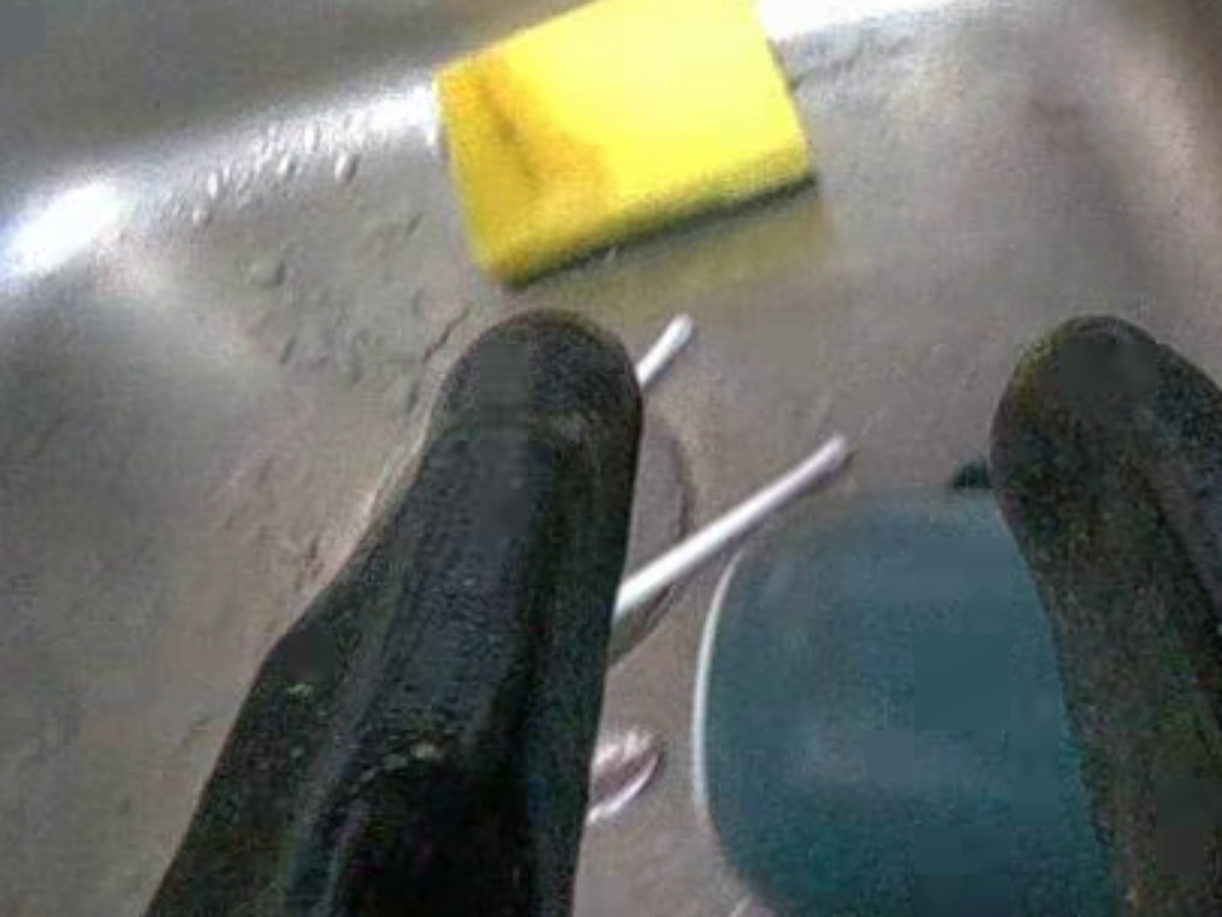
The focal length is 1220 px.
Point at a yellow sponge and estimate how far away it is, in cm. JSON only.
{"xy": [623, 116], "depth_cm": 30.8}
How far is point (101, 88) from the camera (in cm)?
31.8
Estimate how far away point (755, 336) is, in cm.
29.8
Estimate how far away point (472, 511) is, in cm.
7.2
